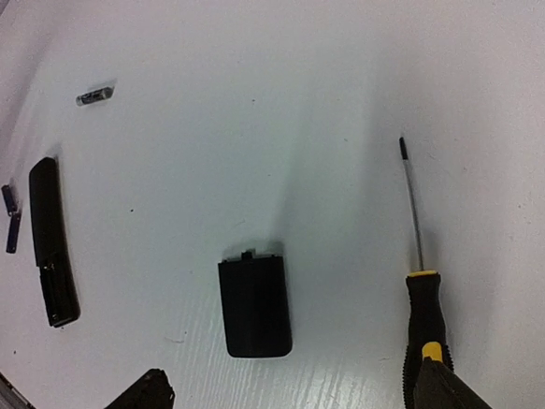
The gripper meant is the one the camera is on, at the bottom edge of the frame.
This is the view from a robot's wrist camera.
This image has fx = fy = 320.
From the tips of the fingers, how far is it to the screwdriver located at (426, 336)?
83 millimeters
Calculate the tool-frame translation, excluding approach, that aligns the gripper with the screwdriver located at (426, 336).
right by 67 millimeters; down by 25 millimeters
